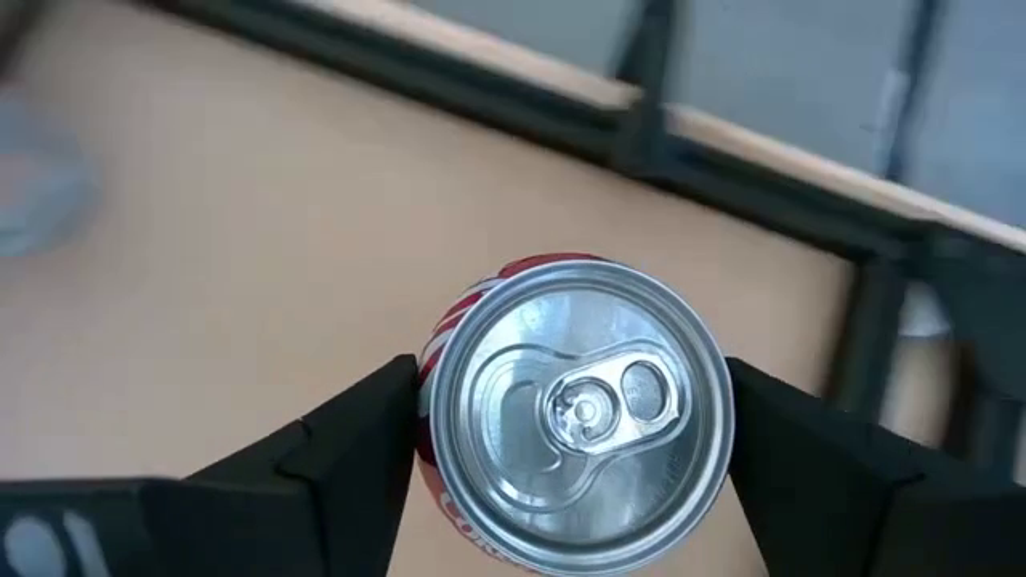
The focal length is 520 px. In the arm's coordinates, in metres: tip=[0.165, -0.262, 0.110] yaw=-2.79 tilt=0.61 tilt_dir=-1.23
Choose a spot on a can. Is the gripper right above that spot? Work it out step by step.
Can: at (574, 409)
Where the gripper would land: (570, 378)
Error right in the picture: about -0.001 m
Error up in the picture: about -0.007 m
Picture right, in the arm's axes = (cos(yaw), sin(yaw)) = (cos(-2.79), sin(-2.79)) = (-0.939, -0.344)
Picture up, in the arm's axes = (-sin(yaw), cos(yaw)) = (0.344, -0.939)
Move = error right * picture right + error up * picture up = -0.001 * (-0.939, -0.344) + (-0.007) * (0.344, -0.939) = (-0.001, 0.007) m
New position = tip + move = (0.165, -0.262) + (-0.001, 0.007) = (0.164, -0.255) m
Length of the move = sqrt((-0.001)^2 + 0.007^2) = 0.007 m
Lined up (within 0.02 m)? 0.007 < 0.02, so yes
